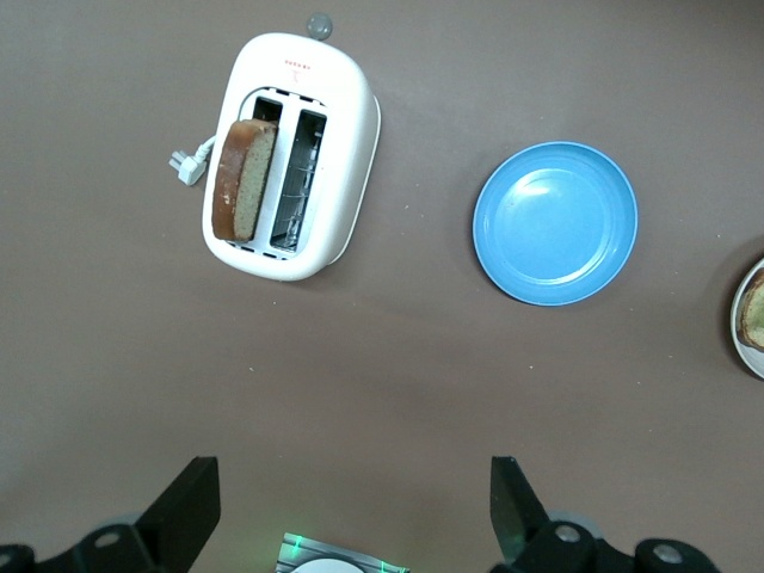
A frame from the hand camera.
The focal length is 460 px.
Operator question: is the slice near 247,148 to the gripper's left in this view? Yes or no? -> Yes
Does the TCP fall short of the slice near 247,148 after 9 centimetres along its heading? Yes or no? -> Yes
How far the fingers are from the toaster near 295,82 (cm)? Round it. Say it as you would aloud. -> Thirty-five centimetres
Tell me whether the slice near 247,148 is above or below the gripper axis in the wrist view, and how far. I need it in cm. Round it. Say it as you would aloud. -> Sixteen centimetres up
